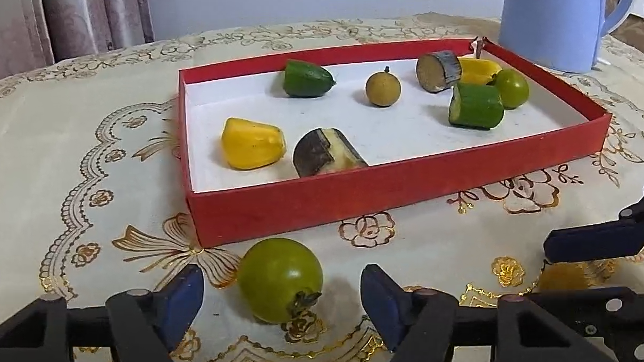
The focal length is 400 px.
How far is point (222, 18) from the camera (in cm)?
116.2
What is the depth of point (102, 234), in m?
0.213
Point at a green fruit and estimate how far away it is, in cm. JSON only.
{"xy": [278, 275], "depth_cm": 14.2}
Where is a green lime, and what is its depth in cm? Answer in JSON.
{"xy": [512, 86], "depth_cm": 29.8}
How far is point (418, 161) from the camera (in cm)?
19.7
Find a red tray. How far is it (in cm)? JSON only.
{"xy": [243, 213], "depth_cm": 19.0}
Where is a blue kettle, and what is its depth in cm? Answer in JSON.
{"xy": [556, 21], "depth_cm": 39.4}
